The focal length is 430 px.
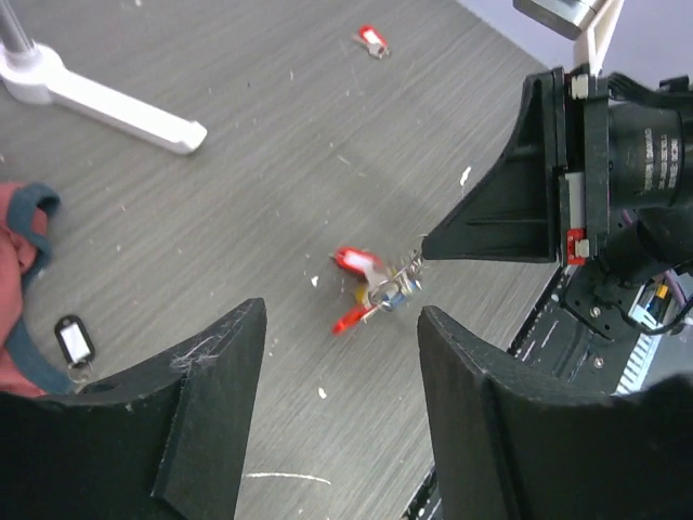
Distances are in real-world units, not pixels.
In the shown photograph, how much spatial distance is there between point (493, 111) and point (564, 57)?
17.8 centimetres

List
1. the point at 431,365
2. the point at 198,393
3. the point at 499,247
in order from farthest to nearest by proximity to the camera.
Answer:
the point at 499,247
the point at 431,365
the point at 198,393

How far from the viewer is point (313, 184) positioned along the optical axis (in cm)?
46.3

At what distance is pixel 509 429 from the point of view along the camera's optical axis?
6.6cm

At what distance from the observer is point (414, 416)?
38.3 cm

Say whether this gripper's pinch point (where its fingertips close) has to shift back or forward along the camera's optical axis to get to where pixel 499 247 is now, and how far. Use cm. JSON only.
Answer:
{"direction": "forward", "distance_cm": 10.5}

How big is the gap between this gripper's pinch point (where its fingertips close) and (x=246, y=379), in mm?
42

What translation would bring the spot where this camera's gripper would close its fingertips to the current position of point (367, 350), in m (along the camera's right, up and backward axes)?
(0.022, -0.066, -0.250)

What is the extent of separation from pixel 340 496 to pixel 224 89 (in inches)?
17.35

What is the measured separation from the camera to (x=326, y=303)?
410 millimetres

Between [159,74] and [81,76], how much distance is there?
0.08 meters

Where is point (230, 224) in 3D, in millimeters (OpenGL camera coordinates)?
(-116, 37, -422)

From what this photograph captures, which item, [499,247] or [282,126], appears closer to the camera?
[499,247]

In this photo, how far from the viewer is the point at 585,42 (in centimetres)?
20.6

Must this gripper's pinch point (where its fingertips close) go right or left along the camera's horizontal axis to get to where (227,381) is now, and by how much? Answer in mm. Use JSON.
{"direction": "left", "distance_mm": 26}

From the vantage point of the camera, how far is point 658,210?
1.308ft

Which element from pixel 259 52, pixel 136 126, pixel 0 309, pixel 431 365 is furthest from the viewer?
pixel 259 52

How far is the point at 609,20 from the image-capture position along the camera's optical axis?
20.3cm

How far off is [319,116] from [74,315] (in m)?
0.33

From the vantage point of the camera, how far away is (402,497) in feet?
1.16

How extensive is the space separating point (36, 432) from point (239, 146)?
450 millimetres

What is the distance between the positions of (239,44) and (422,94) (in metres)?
0.24

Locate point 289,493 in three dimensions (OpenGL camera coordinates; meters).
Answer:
(-0.046, -0.186, -0.338)

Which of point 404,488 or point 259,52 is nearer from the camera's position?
point 404,488

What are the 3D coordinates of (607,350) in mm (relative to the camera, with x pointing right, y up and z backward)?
(280, -95, -450)

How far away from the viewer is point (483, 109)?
56.9 cm

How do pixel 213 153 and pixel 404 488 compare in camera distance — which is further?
pixel 213 153
